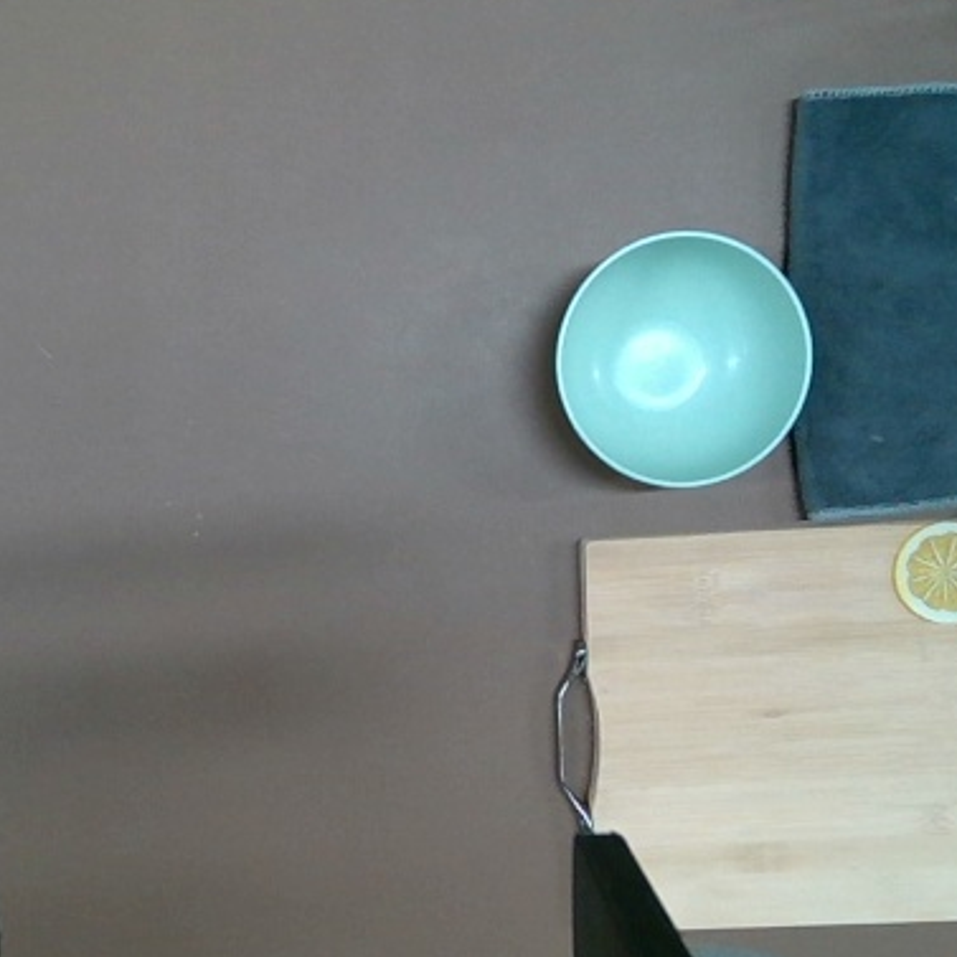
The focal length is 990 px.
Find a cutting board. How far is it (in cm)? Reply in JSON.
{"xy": [805, 742], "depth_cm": 57.1}
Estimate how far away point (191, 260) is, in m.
0.572
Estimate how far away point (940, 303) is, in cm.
55.5
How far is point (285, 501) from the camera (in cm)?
58.1
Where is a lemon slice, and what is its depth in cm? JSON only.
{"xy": [945, 567], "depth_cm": 55.7}
